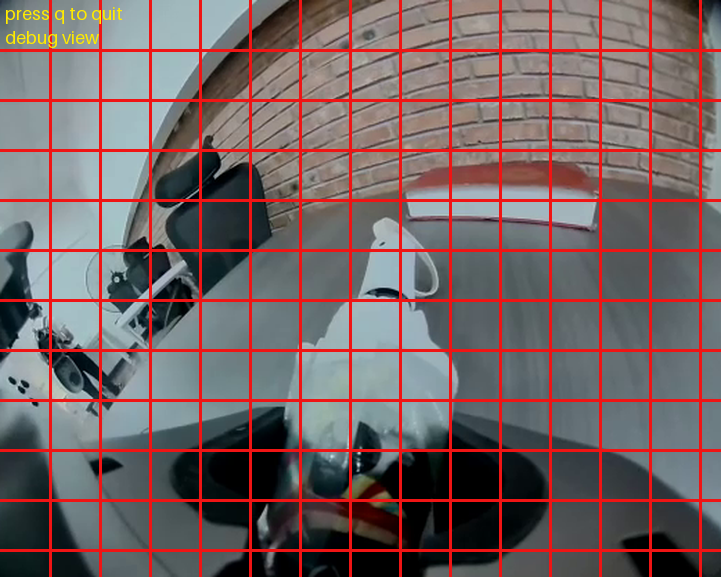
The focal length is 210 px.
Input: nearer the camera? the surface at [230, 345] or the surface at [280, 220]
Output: The surface at [230, 345] is closer.
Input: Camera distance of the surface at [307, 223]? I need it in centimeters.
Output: I'd estimate 60.2cm.
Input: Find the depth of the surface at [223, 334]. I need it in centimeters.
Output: Close to 27.5cm.
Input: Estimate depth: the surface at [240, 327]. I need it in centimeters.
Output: I'd estimate 27.4cm.
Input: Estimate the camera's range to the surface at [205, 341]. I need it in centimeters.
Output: 28.0cm.
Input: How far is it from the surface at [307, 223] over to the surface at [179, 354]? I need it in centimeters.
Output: Looks like 47.0cm.
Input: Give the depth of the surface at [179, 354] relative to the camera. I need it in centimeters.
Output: The surface at [179, 354] sits about 27.8cm away.
